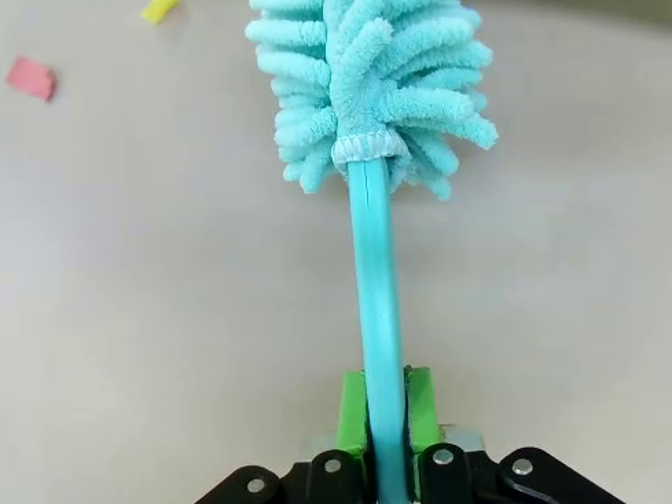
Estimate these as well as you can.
What's the distance from my viewpoint to the fluffy teal duster at pixel column 370, row 43? Give it in metres. No need to be exact. Digits only.
0.11
quick q: point column 664, row 30 under 0.1 m from the cam? Reply YES or NO.
NO.
What distance separates point column 476, row 448 from the camera? Give it in metres. No need to be exact. Digits only.
0.11
